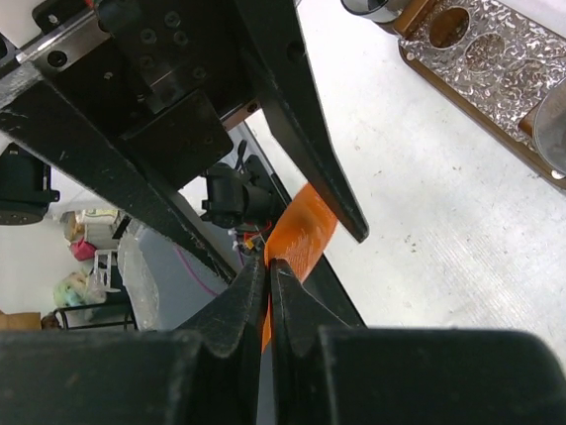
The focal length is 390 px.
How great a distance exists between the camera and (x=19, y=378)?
0.030 m

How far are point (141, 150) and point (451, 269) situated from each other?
391mm

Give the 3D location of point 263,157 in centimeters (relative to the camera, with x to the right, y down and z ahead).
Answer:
(-3.5, -9.8, 69.3)

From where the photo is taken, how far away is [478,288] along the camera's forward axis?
1.391 feet

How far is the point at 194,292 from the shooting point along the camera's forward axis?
32.14 inches

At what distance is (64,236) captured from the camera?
8.461 ft

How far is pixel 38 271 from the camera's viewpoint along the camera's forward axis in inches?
90.37

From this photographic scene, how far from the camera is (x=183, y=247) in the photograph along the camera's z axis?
0.484ft

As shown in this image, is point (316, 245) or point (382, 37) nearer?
point (316, 245)

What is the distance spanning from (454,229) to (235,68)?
367 millimetres

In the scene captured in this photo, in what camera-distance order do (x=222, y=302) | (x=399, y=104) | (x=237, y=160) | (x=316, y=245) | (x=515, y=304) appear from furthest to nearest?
(x=237, y=160) > (x=399, y=104) > (x=515, y=304) > (x=316, y=245) > (x=222, y=302)

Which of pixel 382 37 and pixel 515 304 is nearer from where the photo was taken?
pixel 515 304

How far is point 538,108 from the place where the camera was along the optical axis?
279mm

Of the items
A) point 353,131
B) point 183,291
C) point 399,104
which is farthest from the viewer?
point 183,291

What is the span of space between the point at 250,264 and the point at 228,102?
81mm

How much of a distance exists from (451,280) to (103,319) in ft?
7.324

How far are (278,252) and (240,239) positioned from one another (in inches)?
21.75

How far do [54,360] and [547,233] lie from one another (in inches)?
17.68

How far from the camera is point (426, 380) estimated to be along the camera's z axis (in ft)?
0.101

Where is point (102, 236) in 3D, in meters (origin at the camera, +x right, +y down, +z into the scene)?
(-1.150, 0.151, 2.442)

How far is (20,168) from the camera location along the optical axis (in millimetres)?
417

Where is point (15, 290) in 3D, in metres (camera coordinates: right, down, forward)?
(-1.512, 0.442, 2.138)

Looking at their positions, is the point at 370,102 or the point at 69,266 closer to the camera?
the point at 370,102
